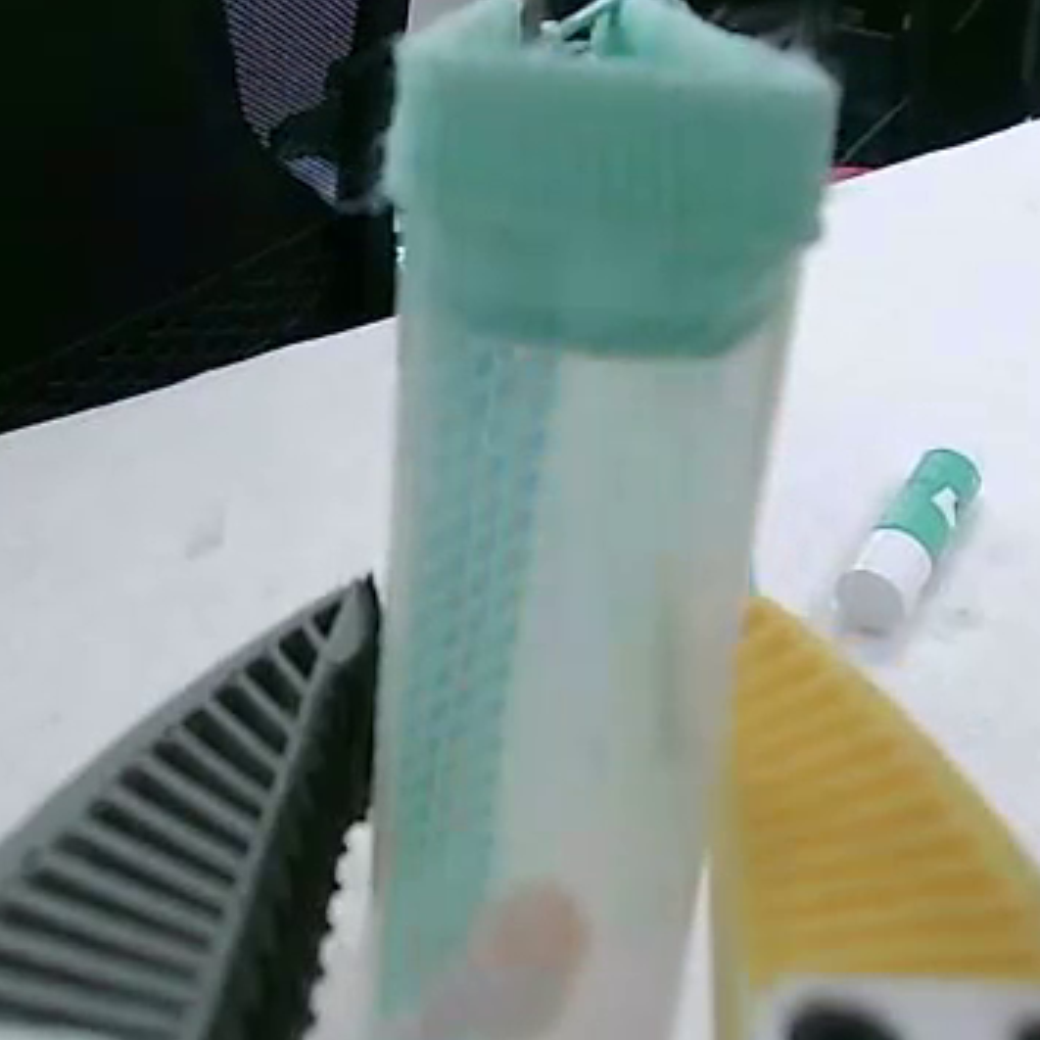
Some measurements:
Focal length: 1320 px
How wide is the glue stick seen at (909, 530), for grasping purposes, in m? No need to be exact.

0.02

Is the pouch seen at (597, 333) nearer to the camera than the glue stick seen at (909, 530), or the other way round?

pouch

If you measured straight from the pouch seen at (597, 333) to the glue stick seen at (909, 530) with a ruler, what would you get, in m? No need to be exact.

0.33

